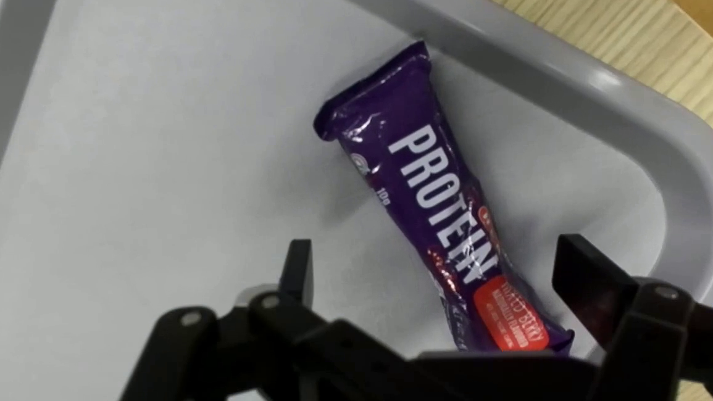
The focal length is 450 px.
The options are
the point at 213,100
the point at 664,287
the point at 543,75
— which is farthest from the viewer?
the point at 213,100

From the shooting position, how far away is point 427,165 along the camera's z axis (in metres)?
0.160

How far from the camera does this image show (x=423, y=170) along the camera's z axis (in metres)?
0.160

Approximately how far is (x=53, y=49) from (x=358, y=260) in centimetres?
15.8

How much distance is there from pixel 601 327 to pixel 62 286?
0.226 metres

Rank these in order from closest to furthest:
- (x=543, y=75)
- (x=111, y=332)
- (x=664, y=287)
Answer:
(x=664, y=287), (x=543, y=75), (x=111, y=332)

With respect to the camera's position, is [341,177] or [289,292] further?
[341,177]

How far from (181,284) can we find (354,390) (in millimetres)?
148

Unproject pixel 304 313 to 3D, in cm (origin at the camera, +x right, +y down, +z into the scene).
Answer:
(-1.2, 2.7, 10.6)

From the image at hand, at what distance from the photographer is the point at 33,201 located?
0.205m

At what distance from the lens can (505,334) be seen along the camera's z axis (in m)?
0.166

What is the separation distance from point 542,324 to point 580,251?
40 mm

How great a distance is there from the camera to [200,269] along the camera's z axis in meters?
0.203

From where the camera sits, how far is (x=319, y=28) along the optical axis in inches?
6.97

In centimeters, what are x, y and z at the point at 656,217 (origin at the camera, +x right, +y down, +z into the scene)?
(11.7, 0.7, 17.7)

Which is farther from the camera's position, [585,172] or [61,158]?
[61,158]

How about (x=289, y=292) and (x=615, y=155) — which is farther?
(x=615, y=155)

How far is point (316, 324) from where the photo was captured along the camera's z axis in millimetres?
102

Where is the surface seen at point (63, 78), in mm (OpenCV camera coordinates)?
(-126, -53, 192)

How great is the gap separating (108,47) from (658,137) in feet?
0.706

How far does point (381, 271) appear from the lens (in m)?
0.194

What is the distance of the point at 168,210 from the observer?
199 millimetres
